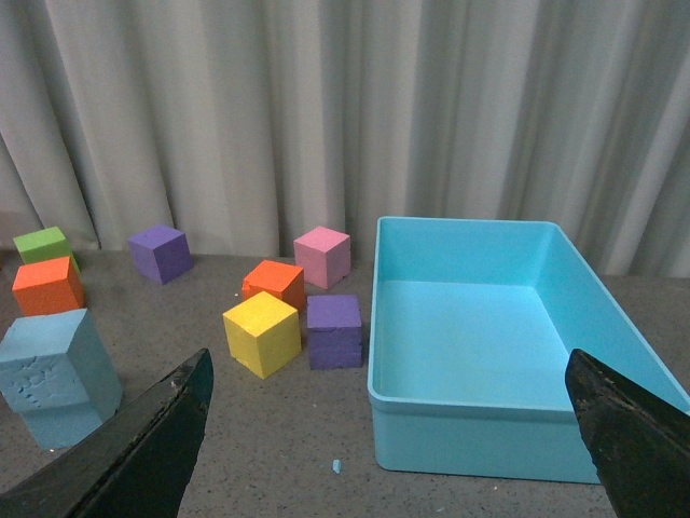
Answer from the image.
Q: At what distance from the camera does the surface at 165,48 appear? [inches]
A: 22.8 in
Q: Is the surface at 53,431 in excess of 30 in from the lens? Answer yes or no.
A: No
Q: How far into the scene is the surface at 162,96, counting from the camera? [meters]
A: 0.616 m
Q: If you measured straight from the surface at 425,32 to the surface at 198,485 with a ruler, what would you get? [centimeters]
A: 56.3 cm
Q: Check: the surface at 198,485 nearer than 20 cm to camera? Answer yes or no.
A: No
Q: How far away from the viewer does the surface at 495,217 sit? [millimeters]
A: 652 mm
